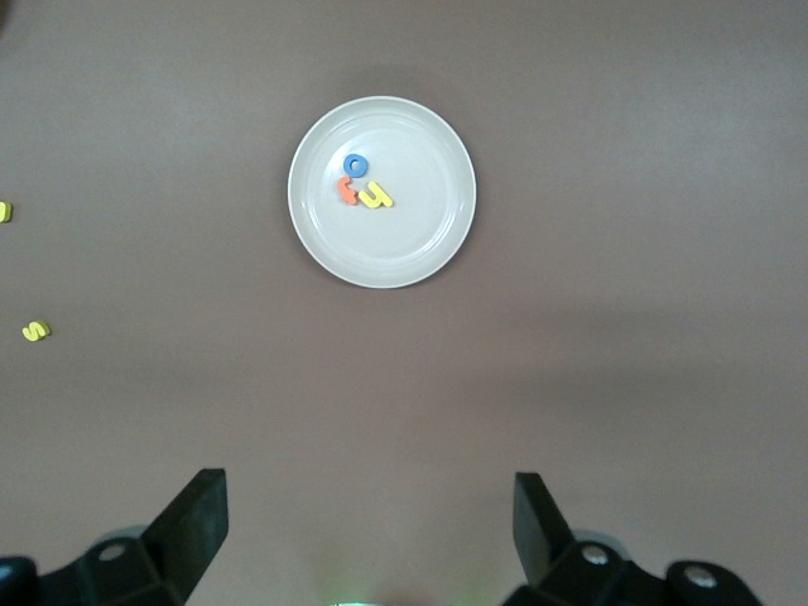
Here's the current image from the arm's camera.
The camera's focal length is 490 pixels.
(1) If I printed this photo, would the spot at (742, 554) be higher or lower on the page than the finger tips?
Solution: The spot at (742, 554) is lower in the photo.
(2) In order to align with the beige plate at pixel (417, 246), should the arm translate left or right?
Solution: Pretty sure it's right.
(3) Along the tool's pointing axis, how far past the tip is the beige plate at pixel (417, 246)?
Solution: That'd be 391 mm.
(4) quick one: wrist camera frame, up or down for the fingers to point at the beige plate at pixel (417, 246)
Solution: Up, in the image.
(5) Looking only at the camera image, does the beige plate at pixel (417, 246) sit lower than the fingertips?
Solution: No.
